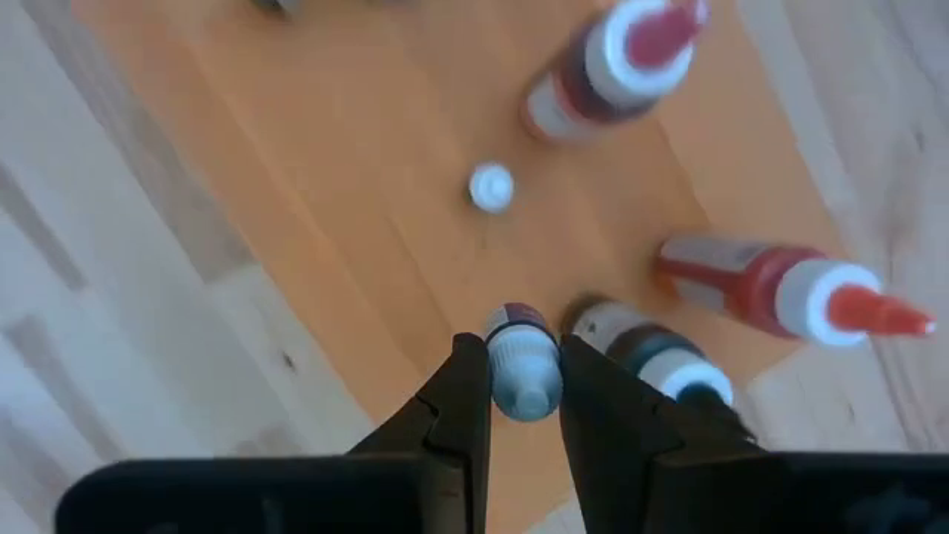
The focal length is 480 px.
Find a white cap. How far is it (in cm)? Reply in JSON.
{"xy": [493, 183], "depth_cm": 19.0}
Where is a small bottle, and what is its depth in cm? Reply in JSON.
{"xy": [805, 295], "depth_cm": 15.5}
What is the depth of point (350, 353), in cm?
23.4
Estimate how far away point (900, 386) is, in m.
0.273
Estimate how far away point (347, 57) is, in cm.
21.4
